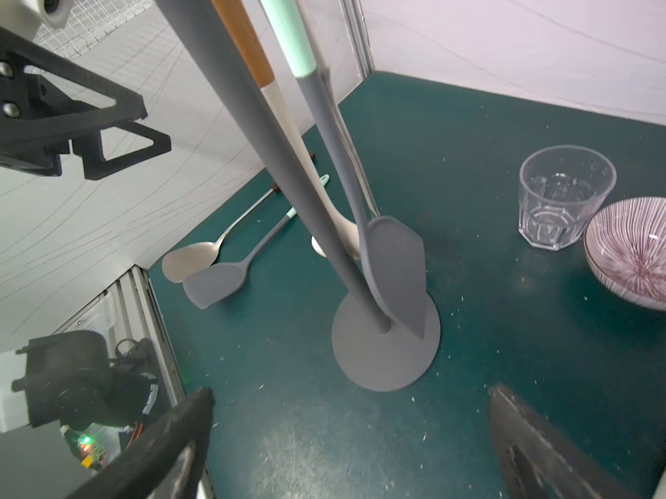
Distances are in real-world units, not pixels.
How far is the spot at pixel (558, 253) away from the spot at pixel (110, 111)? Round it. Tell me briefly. Approximately 46 cm.
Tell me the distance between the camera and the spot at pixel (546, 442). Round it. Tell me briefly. 7 cm from the camera.
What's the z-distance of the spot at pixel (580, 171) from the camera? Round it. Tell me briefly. Around 31 cm.
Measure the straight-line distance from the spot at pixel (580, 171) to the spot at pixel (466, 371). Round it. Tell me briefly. Around 25 cm, point to point.
